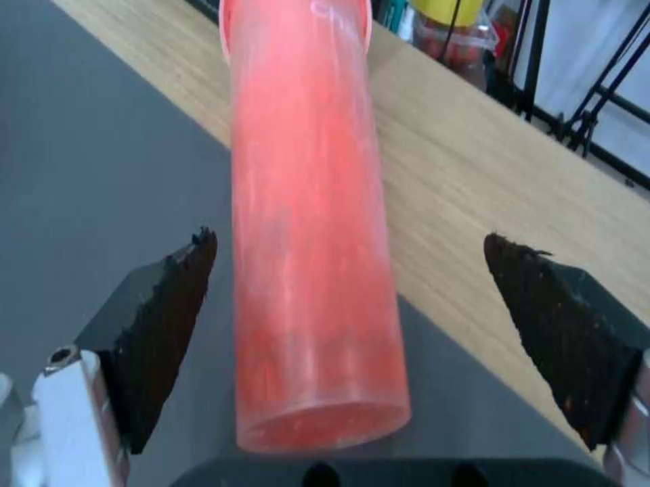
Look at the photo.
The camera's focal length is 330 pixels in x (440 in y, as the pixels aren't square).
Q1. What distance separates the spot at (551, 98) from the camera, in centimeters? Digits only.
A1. 199.9

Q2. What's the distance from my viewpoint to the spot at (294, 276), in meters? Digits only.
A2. 0.109

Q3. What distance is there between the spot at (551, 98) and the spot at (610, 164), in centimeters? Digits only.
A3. 43.9

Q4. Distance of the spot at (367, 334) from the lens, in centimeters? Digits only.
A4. 10.7

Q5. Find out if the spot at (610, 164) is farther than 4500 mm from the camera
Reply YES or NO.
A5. NO

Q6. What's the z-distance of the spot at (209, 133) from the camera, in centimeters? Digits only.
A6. 21.5

